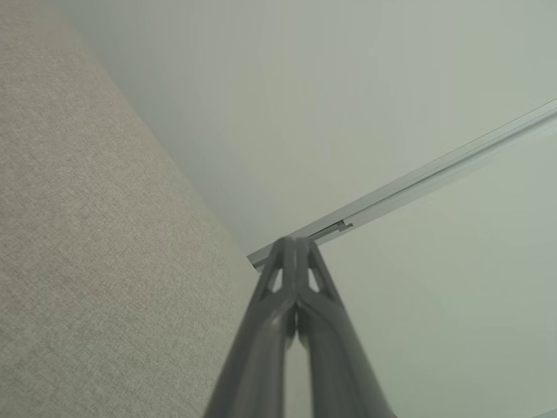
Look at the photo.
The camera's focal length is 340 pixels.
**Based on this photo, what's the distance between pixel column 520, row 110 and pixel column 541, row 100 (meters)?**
0.047 metres

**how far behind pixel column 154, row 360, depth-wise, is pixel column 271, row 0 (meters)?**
0.382 metres

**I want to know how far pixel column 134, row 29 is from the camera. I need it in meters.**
0.618 metres

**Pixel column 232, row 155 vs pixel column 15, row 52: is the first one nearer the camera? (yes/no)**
no

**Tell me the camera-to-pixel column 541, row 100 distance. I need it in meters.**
0.684 metres

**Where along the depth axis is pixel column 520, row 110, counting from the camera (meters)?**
0.693 metres

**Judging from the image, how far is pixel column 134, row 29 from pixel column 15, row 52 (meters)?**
0.410 metres

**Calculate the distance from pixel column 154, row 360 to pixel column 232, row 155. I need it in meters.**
0.535 metres

